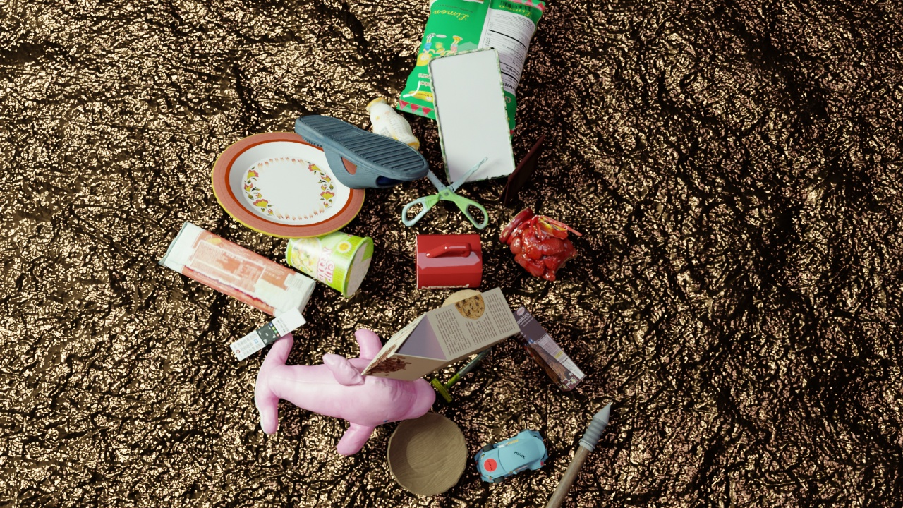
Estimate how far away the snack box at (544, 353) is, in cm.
99.1
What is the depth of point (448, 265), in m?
0.942
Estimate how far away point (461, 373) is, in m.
0.978
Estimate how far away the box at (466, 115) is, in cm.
103.0
